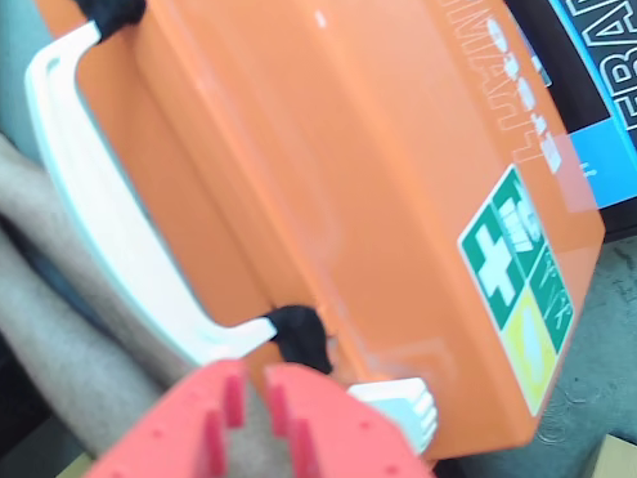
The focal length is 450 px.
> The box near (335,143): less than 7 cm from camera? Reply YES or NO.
NO.
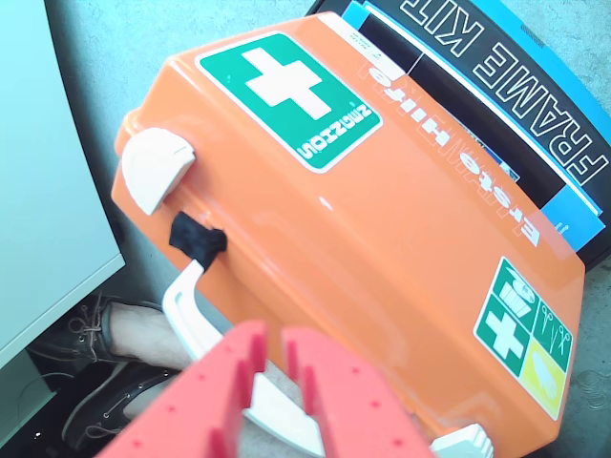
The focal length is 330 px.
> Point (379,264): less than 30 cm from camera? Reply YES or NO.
YES.
